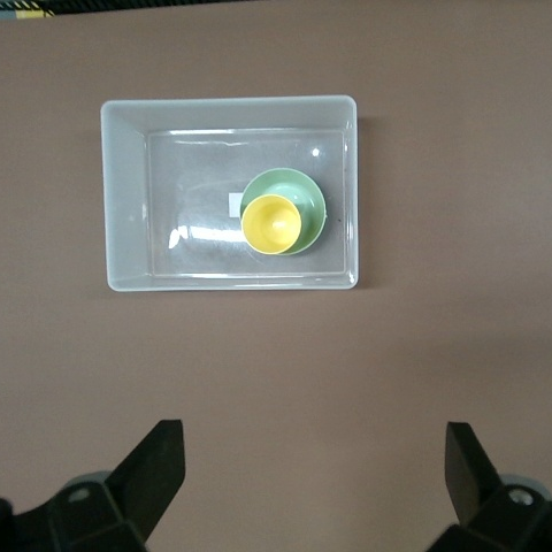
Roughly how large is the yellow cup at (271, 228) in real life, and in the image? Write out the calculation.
Real span ≈ 7.6 cm
Edge pixels: (271, 194), (271, 253)
Span in the image = 253 − 194 = 59 px
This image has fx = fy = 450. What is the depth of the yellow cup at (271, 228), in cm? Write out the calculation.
Depth = focal length × real span / span in the image = 450 × 7.6 / 59 = 58.0 cm
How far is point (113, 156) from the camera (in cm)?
57.3
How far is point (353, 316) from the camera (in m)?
0.665
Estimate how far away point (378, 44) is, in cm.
64.0
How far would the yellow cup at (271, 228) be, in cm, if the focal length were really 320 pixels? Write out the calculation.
Depth = focal length × real span / span in the image = 320 × 7.6 / 59 = 41.2 cm
